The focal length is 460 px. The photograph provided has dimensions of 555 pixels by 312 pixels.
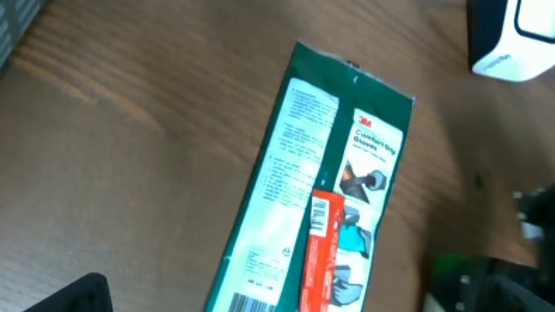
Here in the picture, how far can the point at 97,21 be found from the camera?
1.255 feet

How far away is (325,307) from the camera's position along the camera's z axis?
391 mm

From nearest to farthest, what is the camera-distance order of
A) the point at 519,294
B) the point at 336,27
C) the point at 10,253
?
the point at 519,294 → the point at 10,253 → the point at 336,27

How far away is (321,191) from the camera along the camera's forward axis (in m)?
0.41

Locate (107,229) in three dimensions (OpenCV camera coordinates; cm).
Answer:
(-13.2, 5.7, 36.1)

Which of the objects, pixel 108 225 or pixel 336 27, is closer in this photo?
pixel 108 225

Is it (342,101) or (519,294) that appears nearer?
(519,294)

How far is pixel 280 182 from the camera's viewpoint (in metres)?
0.40

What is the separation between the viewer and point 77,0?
14.93 inches

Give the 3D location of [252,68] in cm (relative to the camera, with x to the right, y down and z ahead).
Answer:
(-2.3, -8.2, 42.3)

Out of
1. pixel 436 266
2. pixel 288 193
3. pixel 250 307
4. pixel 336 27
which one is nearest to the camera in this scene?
pixel 250 307

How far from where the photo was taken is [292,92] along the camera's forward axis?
1.391 ft

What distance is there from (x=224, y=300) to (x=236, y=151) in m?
0.12

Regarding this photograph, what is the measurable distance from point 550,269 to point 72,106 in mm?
381

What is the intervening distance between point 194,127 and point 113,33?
105mm

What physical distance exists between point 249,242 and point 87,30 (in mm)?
222

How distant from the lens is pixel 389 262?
440 mm

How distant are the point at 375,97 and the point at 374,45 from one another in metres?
0.06

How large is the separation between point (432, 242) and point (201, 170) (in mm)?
242

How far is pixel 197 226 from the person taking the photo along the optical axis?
38.5 cm

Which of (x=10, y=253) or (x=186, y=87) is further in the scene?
(x=186, y=87)

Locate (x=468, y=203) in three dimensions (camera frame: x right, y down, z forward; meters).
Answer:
(0.204, 0.050, 0.482)

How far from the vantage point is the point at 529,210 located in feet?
1.15
